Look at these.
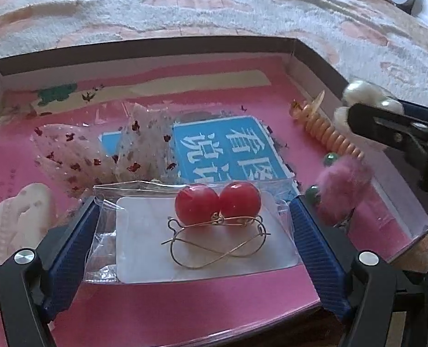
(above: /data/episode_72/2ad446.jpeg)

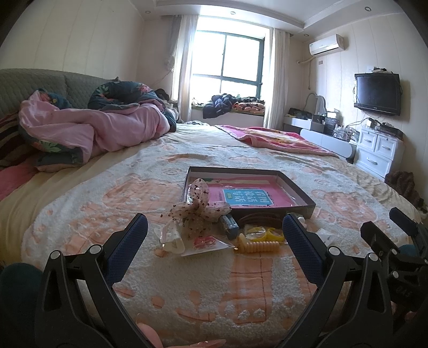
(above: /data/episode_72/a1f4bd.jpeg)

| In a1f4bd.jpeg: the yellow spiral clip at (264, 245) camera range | 236 mm |
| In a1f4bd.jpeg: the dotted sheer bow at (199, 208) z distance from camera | 273 mm |
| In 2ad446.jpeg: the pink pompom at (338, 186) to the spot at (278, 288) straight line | 66 mm |
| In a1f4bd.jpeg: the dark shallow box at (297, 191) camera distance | 408 mm |
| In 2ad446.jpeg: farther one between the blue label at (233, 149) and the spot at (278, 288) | The blue label at (233, 149) |
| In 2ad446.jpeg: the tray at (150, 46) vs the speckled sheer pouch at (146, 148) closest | The speckled sheer pouch |
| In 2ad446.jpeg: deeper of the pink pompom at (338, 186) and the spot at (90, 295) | The pink pompom at (338, 186) |
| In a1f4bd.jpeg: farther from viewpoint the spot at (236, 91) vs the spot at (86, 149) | The spot at (236, 91) |
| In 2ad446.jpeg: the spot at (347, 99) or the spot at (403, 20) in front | The spot at (347, 99) |
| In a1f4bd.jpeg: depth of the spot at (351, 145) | 1363 mm |
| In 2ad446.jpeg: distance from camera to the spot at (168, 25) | 321 mm |
